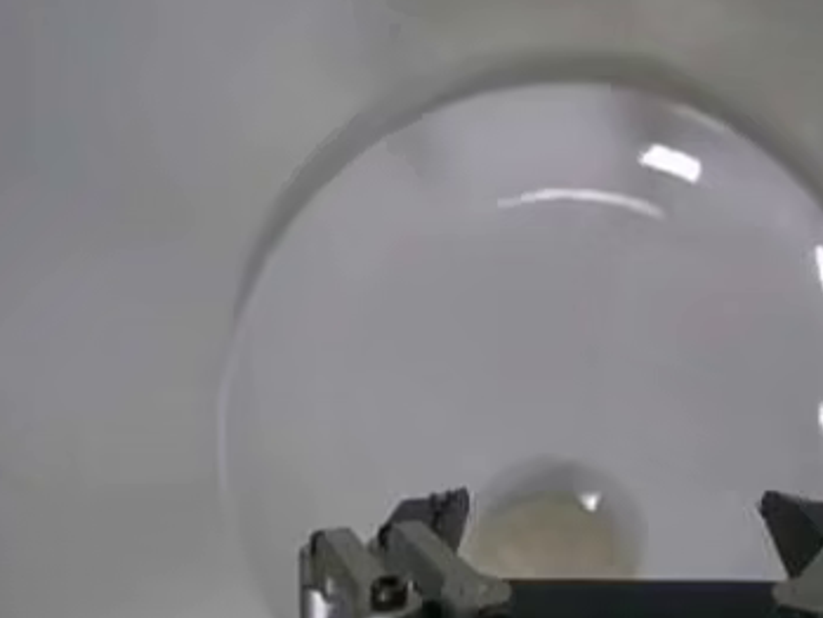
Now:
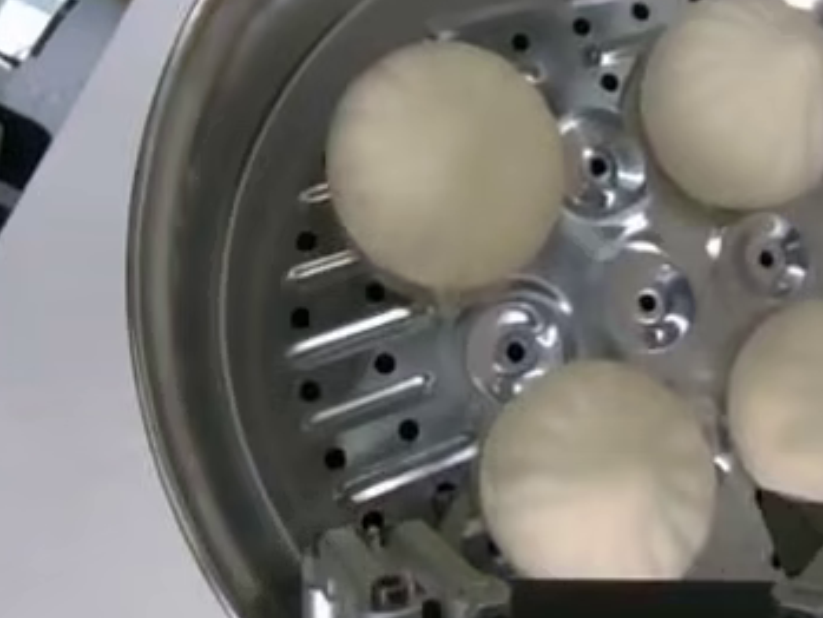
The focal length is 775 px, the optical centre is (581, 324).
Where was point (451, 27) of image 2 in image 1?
out of view
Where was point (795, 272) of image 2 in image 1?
out of view
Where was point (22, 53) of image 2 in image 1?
out of view
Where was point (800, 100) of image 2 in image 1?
out of view
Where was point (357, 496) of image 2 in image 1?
out of view
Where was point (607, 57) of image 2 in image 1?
out of view
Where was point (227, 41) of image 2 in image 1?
out of view
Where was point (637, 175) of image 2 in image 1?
out of view
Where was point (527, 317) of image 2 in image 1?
out of view
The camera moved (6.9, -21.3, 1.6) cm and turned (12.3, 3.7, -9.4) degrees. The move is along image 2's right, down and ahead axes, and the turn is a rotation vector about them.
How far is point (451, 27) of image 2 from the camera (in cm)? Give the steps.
Match in image 1: out of view, so can't triangulate
Depth by eye ≈ 27.0 cm
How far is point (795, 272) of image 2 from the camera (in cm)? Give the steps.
Match in image 1: out of view, so can't triangulate
Depth by eye ≈ 29.1 cm
